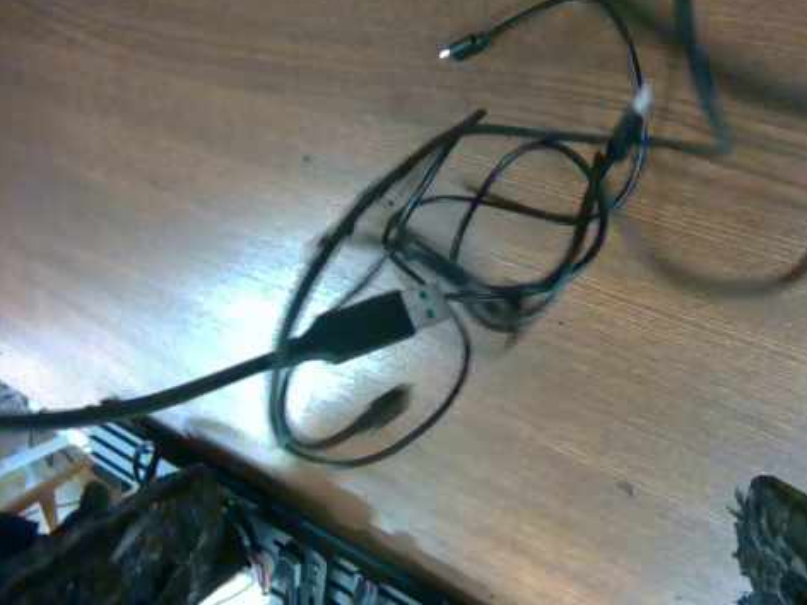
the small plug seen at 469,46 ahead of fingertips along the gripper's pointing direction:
25.4 cm
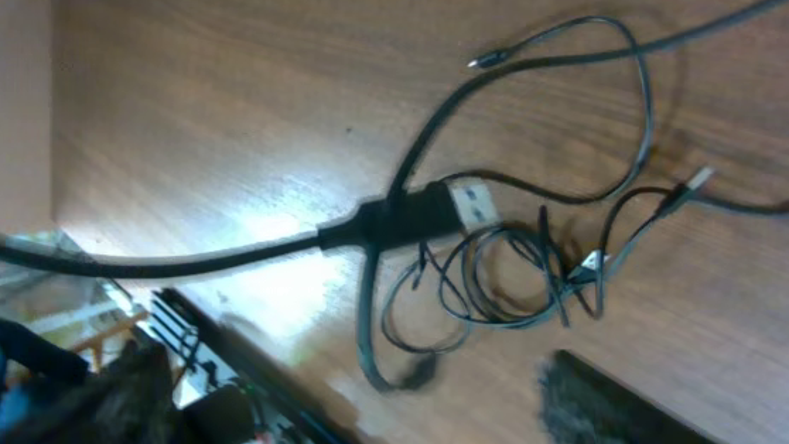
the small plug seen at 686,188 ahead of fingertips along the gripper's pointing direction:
16.0 cm
